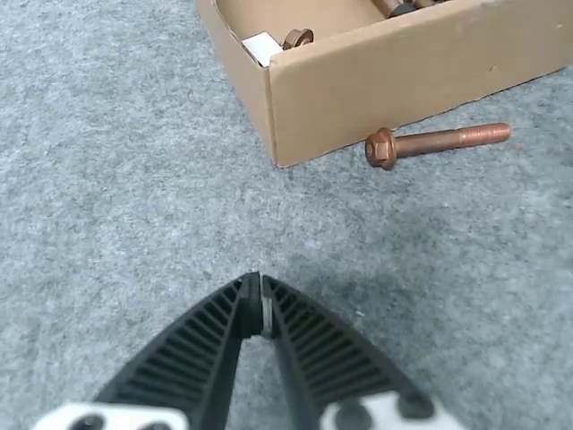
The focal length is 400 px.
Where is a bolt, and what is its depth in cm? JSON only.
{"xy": [436, 142], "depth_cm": 20.3}
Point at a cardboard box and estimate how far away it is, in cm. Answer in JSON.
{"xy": [403, 73], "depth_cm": 18.0}
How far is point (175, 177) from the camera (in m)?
0.207
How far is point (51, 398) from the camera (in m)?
0.161
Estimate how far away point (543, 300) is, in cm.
17.4
